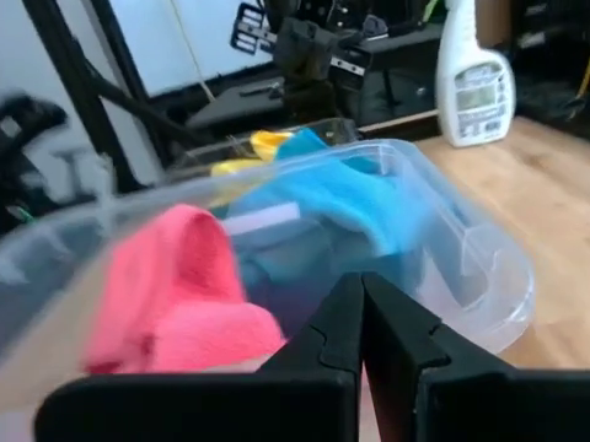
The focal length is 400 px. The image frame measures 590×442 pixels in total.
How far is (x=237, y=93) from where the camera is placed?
1.38 meters

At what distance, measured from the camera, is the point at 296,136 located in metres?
0.36

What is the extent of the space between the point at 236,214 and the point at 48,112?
782 millimetres

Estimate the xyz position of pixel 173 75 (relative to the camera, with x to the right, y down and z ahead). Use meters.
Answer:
(-0.913, -1.107, 3.102)

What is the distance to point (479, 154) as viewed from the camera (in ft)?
1.81

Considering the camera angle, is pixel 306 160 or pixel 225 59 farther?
pixel 225 59

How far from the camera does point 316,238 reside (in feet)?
0.93

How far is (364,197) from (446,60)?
1.373 feet

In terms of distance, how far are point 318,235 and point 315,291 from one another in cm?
4.8

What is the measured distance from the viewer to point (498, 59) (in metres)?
0.57

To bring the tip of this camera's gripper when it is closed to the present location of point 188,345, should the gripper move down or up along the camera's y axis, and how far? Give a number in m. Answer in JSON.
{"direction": "down", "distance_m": 0.038}

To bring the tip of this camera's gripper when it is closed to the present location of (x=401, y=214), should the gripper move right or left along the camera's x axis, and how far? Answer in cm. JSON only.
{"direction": "right", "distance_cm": 6.0}

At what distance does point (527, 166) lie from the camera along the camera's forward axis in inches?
18.74

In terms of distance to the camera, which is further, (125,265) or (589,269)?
(589,269)

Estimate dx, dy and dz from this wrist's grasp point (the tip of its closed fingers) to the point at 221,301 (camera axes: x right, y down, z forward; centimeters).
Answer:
(-5.9, 2.6, 11.8)

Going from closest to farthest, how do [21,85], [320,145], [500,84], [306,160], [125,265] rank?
[125,265] < [306,160] < [320,145] < [500,84] < [21,85]

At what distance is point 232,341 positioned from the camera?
0.19 meters

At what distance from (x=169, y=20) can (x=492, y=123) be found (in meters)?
2.95

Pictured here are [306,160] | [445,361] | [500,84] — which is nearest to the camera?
[445,361]

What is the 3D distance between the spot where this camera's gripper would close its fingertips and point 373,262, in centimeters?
19.0

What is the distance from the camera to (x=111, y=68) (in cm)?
304.7

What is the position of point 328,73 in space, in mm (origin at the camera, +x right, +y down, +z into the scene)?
(47, -201, 539)

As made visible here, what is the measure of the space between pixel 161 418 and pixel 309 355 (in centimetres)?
3.0

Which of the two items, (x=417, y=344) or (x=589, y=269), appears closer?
(x=417, y=344)

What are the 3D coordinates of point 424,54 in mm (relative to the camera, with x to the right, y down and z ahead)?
(347, -445, 1039)

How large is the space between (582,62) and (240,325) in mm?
3012

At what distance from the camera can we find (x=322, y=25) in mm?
538
